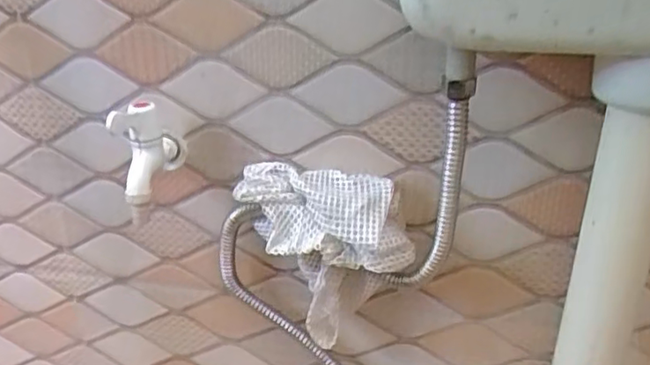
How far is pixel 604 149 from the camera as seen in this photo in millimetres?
447

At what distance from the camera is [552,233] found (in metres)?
0.539

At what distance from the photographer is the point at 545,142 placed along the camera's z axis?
508 millimetres

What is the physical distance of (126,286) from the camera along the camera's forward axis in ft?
2.118

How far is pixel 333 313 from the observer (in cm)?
57.0

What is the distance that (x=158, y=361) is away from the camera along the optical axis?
0.678 m

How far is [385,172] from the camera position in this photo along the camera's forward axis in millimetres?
543

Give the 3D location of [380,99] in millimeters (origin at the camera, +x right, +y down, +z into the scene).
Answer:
(45, -68, 517)

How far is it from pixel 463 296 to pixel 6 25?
1.609 feet

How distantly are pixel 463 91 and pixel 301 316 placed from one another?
0.941 feet

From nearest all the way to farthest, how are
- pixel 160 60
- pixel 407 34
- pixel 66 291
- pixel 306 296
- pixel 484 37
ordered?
pixel 484 37
pixel 407 34
pixel 160 60
pixel 306 296
pixel 66 291

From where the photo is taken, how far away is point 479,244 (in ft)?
1.810

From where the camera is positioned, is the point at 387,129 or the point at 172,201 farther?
the point at 172,201

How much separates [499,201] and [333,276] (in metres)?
0.155

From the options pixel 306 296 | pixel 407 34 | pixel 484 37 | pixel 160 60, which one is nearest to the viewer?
pixel 484 37

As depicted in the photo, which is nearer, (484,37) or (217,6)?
(484,37)

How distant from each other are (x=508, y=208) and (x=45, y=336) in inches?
20.80

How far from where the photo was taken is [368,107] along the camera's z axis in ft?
1.703

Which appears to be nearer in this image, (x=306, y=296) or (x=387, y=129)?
(x=387, y=129)

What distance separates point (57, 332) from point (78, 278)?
87 mm

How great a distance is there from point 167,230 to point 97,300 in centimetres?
13.4

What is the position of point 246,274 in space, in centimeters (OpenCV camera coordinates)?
(-7.7, 9.0, 60.4)

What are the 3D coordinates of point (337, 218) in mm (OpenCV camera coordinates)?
(10, 29, 509)
